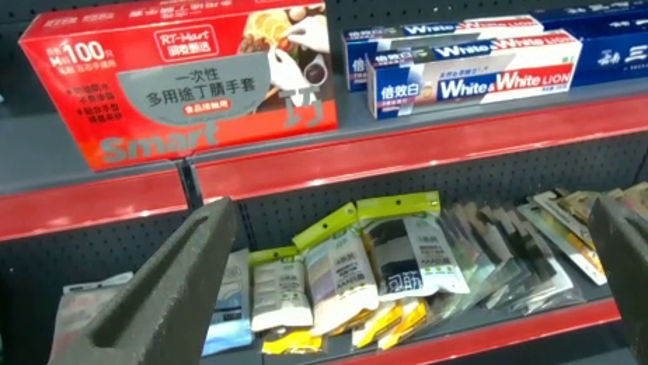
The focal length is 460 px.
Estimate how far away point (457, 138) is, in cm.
46.4
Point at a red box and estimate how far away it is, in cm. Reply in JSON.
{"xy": [181, 75], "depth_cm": 38.5}
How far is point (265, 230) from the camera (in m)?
0.86
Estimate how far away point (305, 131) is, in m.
0.45
